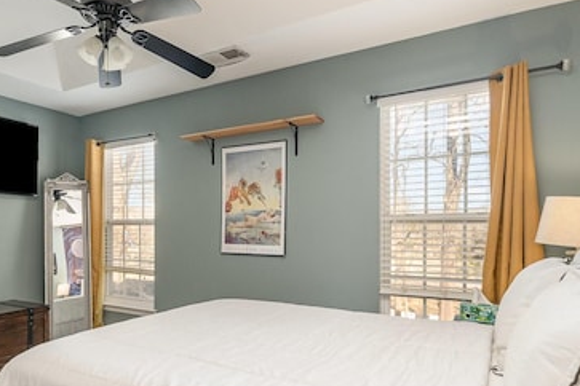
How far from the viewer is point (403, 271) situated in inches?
131

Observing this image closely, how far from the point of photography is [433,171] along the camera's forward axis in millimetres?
3315

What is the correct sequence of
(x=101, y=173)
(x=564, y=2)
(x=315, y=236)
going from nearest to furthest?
(x=564, y=2) → (x=315, y=236) → (x=101, y=173)

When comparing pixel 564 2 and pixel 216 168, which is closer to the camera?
pixel 564 2

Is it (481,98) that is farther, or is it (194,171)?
(194,171)

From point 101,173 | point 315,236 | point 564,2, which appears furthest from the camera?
point 101,173

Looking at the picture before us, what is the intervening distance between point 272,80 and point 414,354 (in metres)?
2.78

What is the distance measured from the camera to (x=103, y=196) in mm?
4687

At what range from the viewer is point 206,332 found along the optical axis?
6.35 ft

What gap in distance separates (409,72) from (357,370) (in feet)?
8.13

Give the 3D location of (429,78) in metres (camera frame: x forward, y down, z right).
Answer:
(3.35, -0.76, 0.92)

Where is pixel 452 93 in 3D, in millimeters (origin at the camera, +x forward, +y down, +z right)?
(3279, -646, 1057)

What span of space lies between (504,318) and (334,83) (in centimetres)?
232

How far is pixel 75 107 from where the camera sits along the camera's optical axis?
465 cm

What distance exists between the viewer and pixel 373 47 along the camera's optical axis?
3.56 metres

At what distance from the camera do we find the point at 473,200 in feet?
10.5

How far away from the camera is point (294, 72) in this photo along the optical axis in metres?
3.85

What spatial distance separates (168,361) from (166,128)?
3.29 metres

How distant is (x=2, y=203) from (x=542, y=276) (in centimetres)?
438

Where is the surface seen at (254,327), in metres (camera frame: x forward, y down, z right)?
(2.10, 0.66, -0.18)

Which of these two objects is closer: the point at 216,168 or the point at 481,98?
the point at 481,98

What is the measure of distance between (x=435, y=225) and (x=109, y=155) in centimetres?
340

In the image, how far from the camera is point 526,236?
115 inches
